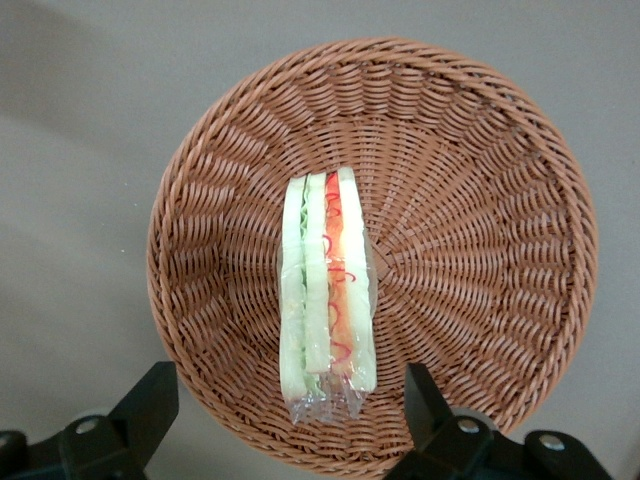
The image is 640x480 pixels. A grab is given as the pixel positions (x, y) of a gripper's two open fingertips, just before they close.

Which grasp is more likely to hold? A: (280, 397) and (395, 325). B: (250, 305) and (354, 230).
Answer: A

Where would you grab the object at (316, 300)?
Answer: [[261, 281], [387, 271]]

